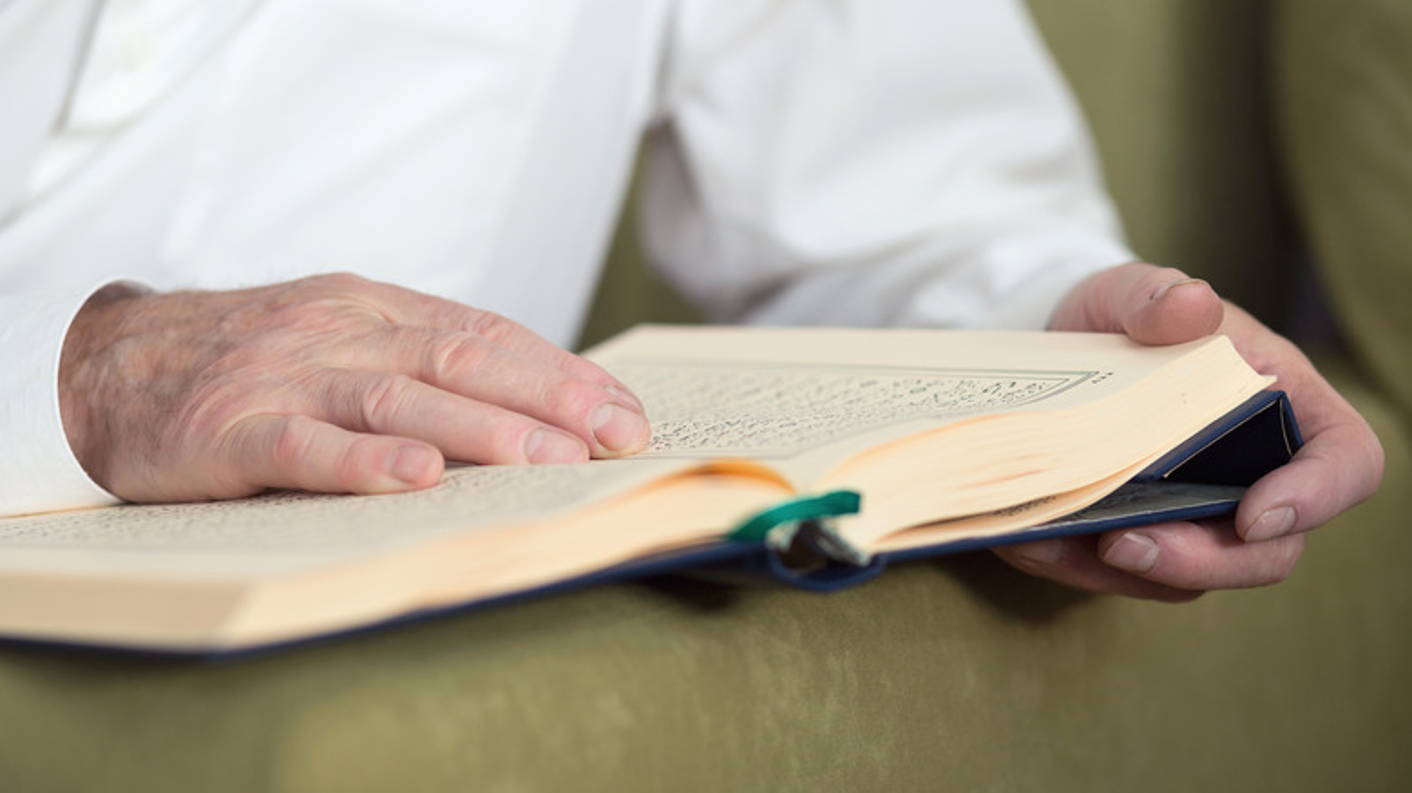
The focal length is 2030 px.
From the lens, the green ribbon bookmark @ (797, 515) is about 55.3 cm away.
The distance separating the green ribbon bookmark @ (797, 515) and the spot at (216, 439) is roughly 20.5 cm.
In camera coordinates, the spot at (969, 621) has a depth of 68.9 cm.
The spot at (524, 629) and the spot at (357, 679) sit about 5.7 cm from each other.
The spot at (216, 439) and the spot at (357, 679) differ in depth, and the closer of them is the spot at (357, 679).
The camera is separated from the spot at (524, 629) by 57.6 cm.
